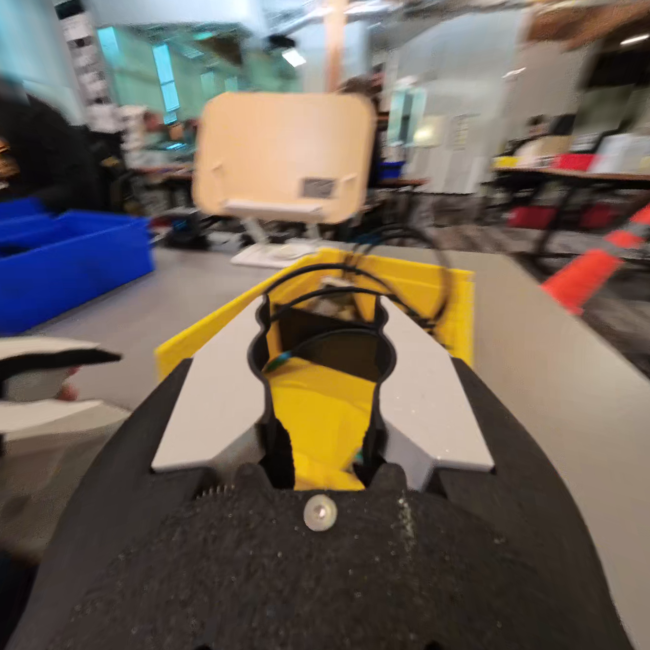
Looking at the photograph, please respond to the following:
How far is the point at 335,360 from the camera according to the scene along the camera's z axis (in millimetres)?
324

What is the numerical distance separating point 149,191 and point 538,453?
5258mm

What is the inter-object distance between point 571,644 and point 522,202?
505.4cm

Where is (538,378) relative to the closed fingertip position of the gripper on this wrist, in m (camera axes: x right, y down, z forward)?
(0.261, 0.081, 0.180)

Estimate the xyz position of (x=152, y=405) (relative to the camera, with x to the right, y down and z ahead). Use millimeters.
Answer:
(-48, 22, 75)

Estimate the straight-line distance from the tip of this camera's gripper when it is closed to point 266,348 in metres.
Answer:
0.057

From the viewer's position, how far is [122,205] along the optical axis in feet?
4.249

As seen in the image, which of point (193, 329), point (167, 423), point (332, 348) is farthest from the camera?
point (332, 348)

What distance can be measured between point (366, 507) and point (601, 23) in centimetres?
815.7

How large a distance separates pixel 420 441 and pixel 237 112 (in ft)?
2.263

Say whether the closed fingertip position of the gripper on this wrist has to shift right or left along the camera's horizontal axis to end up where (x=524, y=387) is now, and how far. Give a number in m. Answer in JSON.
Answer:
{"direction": "right", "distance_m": 0.235}

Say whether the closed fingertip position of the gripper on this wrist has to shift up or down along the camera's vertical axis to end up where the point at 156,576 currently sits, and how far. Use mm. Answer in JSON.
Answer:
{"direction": "down", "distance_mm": 54}

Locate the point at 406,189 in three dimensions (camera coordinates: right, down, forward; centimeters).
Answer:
(68.7, -114.1, 230.2)

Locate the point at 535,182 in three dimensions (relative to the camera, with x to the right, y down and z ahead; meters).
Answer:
(2.782, -1.881, 3.611)

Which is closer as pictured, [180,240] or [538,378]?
[538,378]

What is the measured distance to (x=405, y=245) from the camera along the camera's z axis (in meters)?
2.783

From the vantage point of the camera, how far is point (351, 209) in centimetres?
52.4

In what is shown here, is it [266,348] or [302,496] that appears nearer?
[302,496]

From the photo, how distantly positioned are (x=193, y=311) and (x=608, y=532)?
1.713ft

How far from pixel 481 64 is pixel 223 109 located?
22.079ft

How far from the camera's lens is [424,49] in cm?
486.7

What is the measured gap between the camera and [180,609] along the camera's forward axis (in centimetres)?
3.9

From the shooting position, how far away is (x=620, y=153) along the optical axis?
1.848 m

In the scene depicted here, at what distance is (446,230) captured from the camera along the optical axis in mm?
3625

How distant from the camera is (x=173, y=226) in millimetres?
697

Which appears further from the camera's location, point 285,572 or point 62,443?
point 62,443

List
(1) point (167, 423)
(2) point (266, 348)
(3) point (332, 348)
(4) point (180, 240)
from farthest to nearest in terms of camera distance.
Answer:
(4) point (180, 240) > (3) point (332, 348) > (2) point (266, 348) > (1) point (167, 423)
